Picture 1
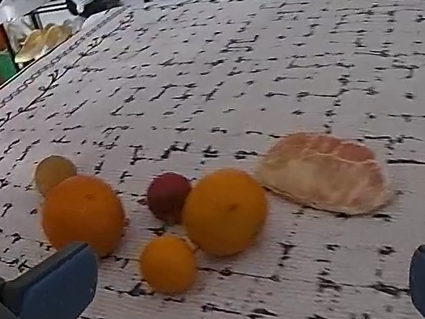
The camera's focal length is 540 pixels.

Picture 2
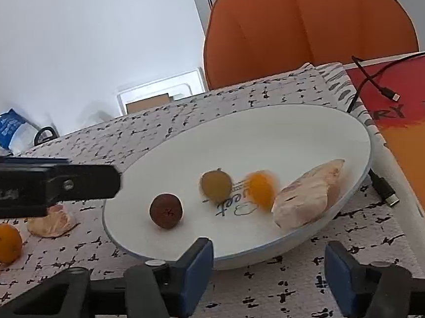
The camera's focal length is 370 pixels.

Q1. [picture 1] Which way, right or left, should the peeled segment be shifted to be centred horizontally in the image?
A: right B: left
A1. B

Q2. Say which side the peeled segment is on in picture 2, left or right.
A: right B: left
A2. B

